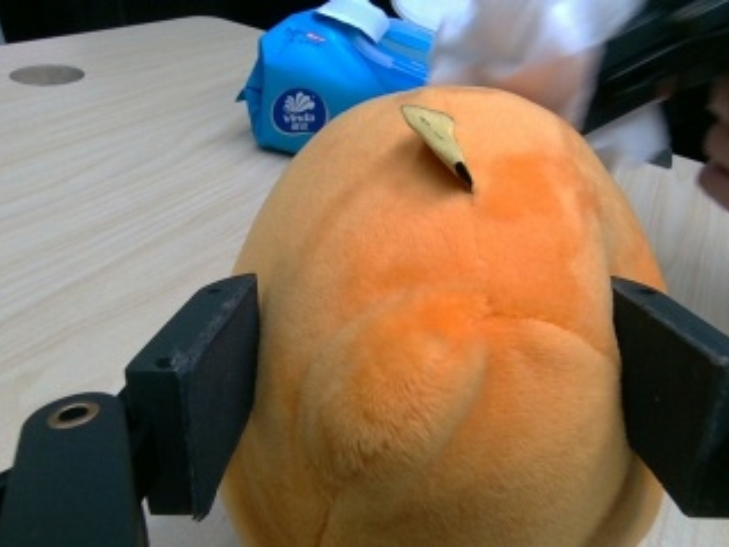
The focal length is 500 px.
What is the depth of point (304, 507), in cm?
7.4
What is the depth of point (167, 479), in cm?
6.6
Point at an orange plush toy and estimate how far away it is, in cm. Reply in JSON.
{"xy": [433, 438], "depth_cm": 6.6}
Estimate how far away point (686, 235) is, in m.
0.308
